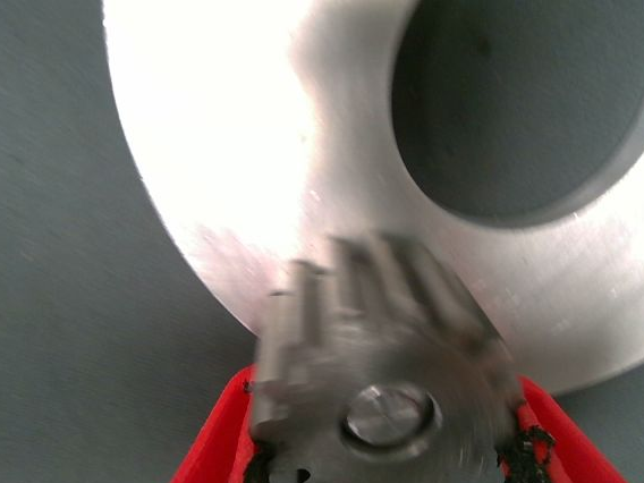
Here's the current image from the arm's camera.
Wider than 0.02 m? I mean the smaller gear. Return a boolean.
True
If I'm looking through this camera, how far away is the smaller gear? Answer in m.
Approx. 0.067 m
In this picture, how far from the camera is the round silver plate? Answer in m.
Approx. 0.073 m
